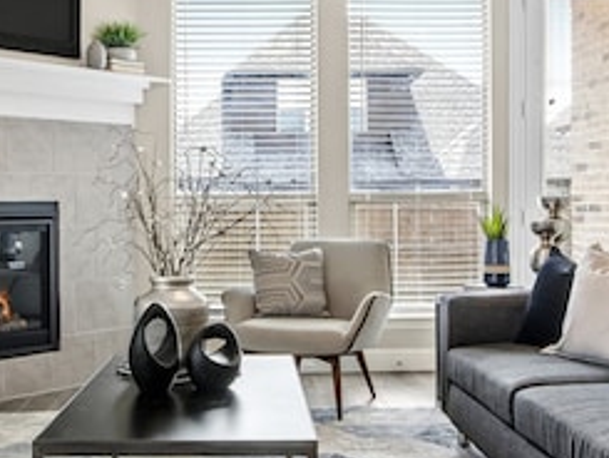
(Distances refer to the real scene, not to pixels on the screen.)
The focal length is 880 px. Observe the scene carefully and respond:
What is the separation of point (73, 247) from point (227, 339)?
2.33 metres

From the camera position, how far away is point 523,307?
3.70m

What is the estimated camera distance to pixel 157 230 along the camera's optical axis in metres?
5.00

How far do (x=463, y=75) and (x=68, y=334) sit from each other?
2.72m

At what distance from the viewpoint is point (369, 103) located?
5241 mm

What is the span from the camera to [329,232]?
5216 mm

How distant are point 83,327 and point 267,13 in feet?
6.87

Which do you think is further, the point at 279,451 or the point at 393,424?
the point at 393,424

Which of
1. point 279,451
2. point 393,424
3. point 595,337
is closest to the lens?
point 279,451

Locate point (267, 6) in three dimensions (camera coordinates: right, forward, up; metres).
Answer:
(-0.23, 5.15, 1.30)

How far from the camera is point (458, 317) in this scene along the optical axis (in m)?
3.66

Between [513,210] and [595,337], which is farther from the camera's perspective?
[513,210]

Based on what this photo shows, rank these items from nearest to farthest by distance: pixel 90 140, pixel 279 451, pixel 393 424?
1. pixel 279 451
2. pixel 393 424
3. pixel 90 140

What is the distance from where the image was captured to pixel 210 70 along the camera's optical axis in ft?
16.9

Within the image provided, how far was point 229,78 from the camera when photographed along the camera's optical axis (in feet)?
16.9

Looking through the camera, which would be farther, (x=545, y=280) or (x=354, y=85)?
(x=354, y=85)

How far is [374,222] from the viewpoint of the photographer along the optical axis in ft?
17.3

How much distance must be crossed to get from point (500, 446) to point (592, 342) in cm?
52

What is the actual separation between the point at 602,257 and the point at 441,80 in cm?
212

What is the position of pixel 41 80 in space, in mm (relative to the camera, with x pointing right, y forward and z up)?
(-1347, 4359, 756)

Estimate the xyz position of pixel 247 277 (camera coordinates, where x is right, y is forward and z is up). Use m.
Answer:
(-0.35, 5.24, -0.29)

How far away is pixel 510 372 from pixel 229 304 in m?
1.65

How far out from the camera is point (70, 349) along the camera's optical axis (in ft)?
15.3
